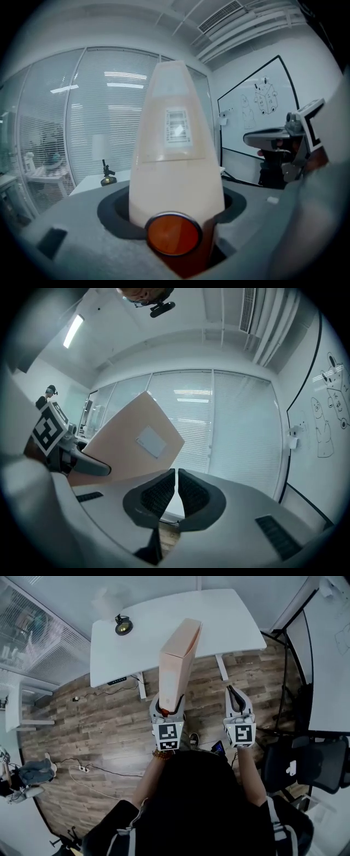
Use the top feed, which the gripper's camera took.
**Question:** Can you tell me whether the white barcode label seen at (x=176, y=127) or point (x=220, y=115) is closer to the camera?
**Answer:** white barcode label seen at (x=176, y=127)

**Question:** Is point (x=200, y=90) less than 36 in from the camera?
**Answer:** no

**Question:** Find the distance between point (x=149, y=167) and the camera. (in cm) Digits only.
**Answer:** 7.7

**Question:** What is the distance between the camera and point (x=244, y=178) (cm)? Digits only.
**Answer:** 105.0

